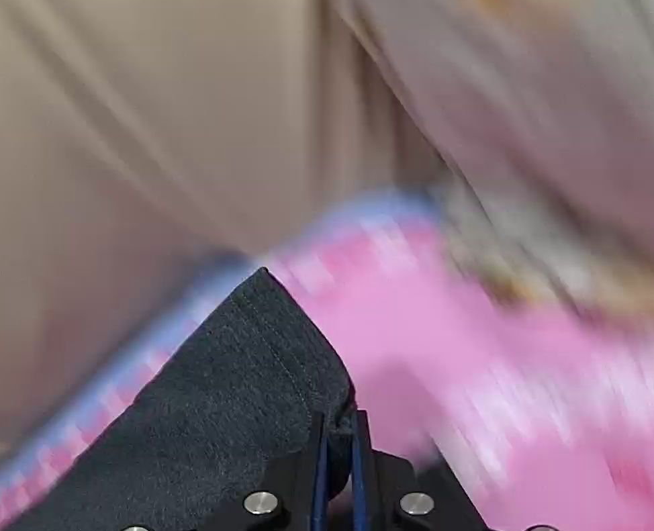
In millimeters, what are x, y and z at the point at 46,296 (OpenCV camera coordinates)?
(-368, 28, 450)

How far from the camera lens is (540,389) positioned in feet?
0.75

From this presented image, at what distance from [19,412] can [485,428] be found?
0.71 m

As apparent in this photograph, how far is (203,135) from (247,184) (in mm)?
78

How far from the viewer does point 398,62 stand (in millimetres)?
324

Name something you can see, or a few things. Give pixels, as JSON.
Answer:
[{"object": "pants", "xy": [222, 417]}]

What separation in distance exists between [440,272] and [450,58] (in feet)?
0.64

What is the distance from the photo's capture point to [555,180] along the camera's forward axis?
0.27 metres

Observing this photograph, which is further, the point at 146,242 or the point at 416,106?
the point at 146,242

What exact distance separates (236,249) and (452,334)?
0.31 metres

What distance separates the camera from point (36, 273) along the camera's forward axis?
1.415 ft

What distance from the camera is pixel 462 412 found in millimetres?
239

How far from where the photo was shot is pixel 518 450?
0.20 metres

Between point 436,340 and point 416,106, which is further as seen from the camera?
point 416,106

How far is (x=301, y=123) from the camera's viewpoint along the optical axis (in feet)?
1.43

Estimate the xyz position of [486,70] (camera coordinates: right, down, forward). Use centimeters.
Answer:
(10.2, -13.1, 23.6)

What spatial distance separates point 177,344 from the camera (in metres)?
0.52

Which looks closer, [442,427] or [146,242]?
[442,427]
